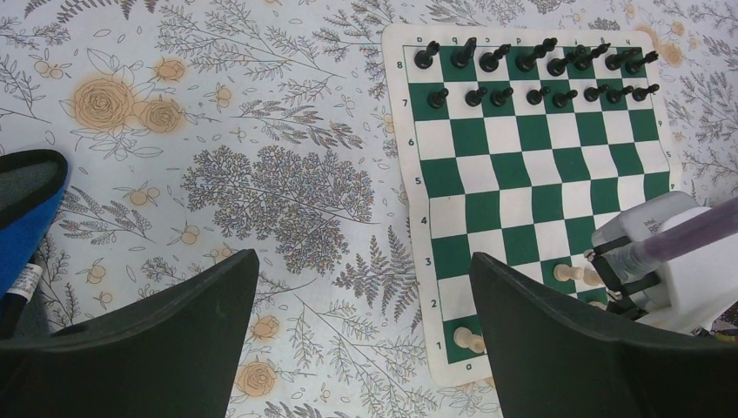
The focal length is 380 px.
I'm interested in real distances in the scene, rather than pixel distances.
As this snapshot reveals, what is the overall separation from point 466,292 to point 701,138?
0.360 metres

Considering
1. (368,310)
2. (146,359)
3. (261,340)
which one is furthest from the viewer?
(368,310)

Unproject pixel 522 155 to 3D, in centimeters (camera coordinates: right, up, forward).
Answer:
(15.1, 5.8, 37.2)

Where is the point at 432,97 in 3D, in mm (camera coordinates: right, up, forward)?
(58, 108, 348)

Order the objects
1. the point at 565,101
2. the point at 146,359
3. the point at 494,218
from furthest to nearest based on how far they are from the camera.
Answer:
the point at 565,101 > the point at 494,218 > the point at 146,359

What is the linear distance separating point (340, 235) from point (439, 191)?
10.0 centimetres

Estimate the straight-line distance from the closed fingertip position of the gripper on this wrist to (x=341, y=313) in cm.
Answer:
17.7

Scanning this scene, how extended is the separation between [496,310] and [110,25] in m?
0.351

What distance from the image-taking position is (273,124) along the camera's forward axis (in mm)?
316

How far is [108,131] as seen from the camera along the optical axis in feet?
0.933

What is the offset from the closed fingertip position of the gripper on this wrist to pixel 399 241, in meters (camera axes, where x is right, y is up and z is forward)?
(0.027, -0.006, 0.183)

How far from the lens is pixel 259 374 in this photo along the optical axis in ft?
0.958

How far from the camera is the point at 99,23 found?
29.1 centimetres

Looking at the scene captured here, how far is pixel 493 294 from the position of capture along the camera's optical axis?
0.407 ft

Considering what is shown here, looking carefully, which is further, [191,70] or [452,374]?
[452,374]

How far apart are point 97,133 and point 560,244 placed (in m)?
0.418

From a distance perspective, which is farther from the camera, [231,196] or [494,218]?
[494,218]

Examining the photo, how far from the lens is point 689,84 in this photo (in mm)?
446

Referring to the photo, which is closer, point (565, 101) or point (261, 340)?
point (261, 340)

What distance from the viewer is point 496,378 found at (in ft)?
0.403

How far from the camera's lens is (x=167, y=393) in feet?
0.264

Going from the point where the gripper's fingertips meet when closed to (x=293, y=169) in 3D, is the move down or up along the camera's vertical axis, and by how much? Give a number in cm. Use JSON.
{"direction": "up", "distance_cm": 5.6}

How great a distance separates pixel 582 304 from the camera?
0.309 ft

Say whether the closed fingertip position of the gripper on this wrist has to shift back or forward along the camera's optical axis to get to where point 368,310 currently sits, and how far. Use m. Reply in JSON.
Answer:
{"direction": "forward", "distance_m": 0.169}

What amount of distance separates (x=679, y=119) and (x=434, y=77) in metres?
0.311

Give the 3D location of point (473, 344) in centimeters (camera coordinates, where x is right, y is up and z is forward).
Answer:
(8.9, -11.3, 32.2)
